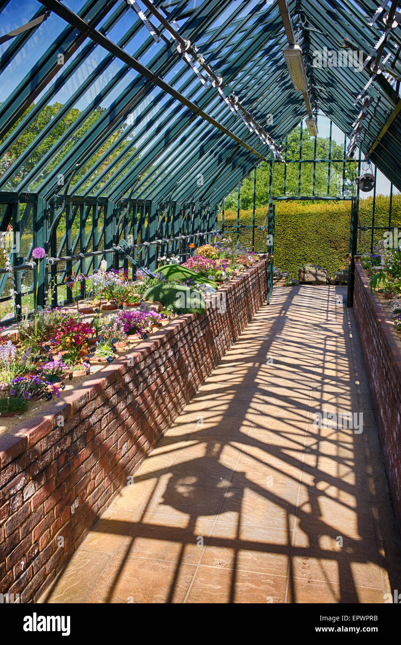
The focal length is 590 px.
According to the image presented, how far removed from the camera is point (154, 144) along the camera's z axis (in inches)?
326

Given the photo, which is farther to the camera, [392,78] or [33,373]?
[392,78]

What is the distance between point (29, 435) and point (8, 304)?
11.1 feet

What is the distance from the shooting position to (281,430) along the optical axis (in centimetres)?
603

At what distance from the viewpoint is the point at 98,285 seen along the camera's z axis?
24.0 feet

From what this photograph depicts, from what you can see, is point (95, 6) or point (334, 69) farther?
point (334, 69)

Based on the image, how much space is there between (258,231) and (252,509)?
1603 cm

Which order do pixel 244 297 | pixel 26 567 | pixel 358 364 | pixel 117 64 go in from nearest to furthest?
pixel 26 567
pixel 117 64
pixel 358 364
pixel 244 297

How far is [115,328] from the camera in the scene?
5.52m

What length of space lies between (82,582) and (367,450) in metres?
3.11

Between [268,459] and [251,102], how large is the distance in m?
6.79

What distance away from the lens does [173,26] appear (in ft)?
19.1

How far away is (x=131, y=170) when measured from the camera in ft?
27.6

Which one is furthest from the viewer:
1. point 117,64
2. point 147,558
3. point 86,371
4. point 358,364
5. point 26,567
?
point 358,364

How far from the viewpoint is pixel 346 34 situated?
22.7ft

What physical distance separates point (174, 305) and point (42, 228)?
1.76 metres

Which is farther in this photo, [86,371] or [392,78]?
[392,78]

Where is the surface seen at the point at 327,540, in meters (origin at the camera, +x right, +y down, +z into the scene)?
(0.86, 1.48, 4.00)

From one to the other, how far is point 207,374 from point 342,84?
210 inches

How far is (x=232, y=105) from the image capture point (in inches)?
351

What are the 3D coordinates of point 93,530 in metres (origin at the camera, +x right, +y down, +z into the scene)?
(-0.73, 1.42, 4.04)

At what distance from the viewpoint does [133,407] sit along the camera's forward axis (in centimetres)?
488

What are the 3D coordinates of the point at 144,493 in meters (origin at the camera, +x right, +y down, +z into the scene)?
(-0.43, 1.32, 4.58)
